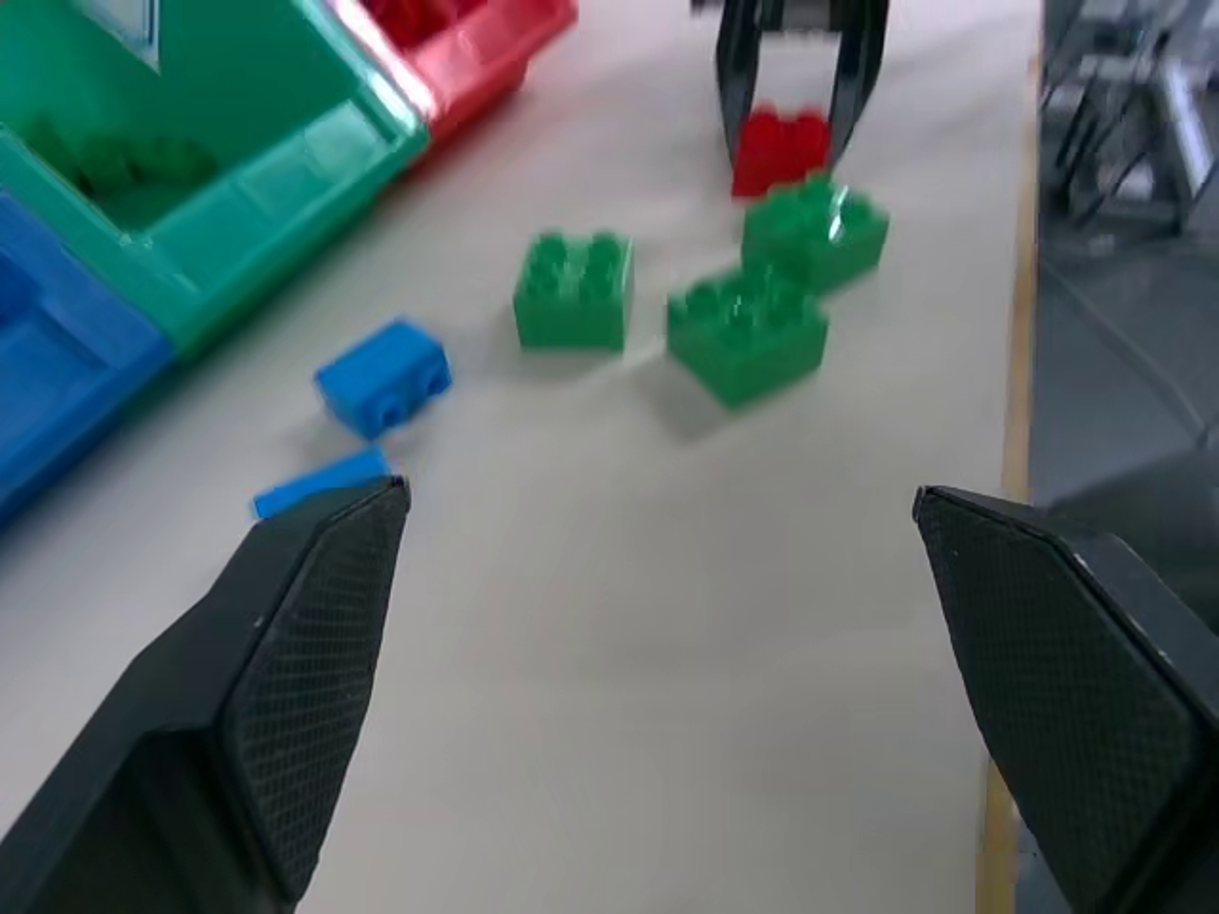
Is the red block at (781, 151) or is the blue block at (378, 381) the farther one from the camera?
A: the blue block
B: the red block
B
